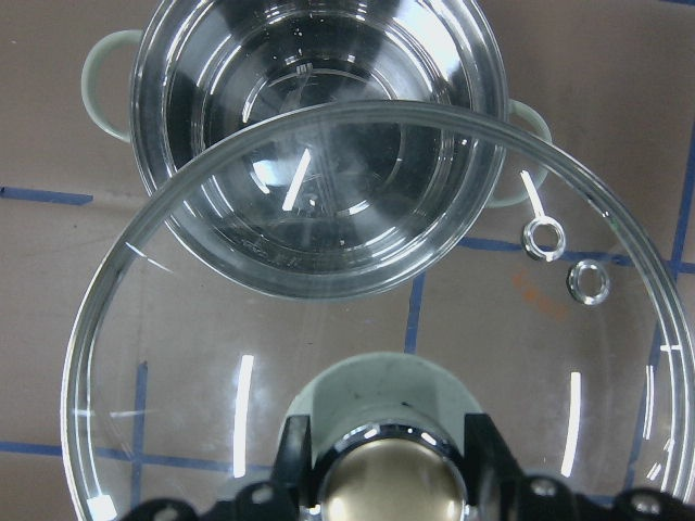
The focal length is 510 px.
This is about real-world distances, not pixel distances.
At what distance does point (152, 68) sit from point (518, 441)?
43.7 centimetres

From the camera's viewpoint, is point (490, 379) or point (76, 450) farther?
point (490, 379)

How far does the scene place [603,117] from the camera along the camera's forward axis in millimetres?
450

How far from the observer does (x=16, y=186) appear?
1.465 feet

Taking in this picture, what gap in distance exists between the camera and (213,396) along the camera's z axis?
18.22 inches

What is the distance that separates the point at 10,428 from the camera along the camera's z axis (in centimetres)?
47.0

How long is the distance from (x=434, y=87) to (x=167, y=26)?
0.622 feet

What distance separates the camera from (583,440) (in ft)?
1.577

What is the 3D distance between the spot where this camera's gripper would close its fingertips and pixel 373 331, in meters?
0.306

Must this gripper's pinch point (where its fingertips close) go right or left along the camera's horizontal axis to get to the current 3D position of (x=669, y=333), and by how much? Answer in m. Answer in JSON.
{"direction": "right", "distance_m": 0.110}

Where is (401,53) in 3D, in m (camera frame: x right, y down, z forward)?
(0.039, -0.158, 0.386)

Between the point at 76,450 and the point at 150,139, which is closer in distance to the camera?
the point at 76,450

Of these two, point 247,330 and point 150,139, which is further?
point 247,330

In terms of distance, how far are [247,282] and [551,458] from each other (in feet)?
1.142

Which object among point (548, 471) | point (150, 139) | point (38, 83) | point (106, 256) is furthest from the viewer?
point (548, 471)

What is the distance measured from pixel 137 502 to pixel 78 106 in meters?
0.365

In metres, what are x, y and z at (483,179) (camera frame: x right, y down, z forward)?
(0.087, -0.053, 0.328)

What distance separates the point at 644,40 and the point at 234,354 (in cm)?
46.0

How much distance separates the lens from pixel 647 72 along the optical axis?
44.6 cm

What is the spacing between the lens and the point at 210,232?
333mm

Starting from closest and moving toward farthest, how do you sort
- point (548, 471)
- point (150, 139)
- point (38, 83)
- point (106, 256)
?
point (106, 256) < point (150, 139) < point (38, 83) < point (548, 471)

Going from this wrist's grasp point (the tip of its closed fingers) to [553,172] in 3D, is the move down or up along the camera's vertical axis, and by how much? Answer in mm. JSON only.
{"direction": "up", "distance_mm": 91}

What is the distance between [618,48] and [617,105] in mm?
50

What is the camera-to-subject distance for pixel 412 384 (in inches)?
6.12

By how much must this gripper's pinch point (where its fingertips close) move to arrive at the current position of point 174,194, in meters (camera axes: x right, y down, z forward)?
(-0.077, -0.082, 0.029)

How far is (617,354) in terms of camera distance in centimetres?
47.3

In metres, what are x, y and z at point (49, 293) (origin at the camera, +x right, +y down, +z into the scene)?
(-0.272, 0.030, 0.457)
